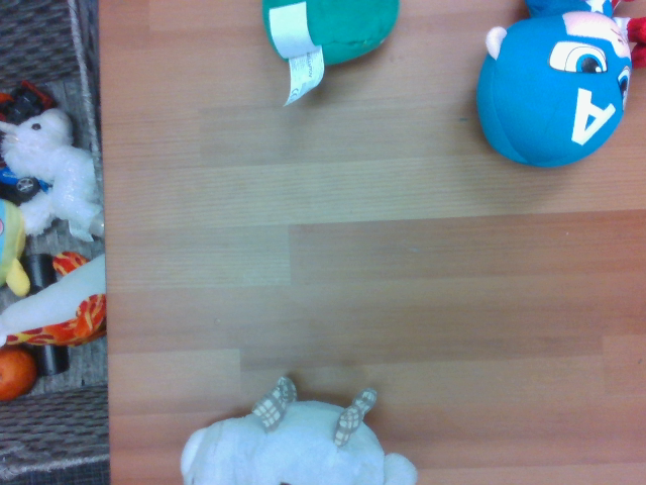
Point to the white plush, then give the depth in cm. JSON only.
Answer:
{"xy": [299, 450], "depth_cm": 34.9}

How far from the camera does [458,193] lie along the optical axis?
0.428 metres

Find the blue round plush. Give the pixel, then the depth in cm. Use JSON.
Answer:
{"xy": [550, 95], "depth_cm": 35.5}

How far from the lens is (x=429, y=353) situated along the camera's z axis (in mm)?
424

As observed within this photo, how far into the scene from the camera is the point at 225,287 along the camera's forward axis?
0.432m

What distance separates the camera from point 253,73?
1.440 feet

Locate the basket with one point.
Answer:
(44, 243)

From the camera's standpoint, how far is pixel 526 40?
36.3 cm

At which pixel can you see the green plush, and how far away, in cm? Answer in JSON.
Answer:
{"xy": [334, 19], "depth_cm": 40.8}

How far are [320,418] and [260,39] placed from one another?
0.867 feet

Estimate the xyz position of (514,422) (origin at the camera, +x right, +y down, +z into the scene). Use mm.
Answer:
(129, 126, 418)

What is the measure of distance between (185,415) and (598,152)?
13.34 inches

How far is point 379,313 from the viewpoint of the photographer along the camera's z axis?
16.77 inches

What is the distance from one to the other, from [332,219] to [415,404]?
0.458 feet

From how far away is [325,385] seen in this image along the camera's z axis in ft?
1.394

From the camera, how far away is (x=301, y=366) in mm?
426

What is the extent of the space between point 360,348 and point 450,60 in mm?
212

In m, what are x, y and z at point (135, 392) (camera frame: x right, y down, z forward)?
(-0.132, 0.109, 0.432)
